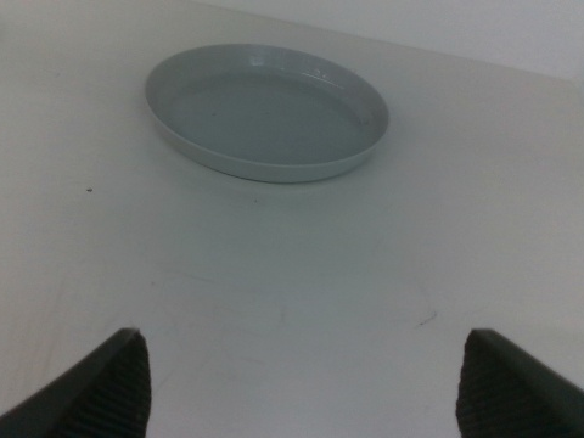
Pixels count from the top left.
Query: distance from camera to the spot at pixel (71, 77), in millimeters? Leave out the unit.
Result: 437
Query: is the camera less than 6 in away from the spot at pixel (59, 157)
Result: no
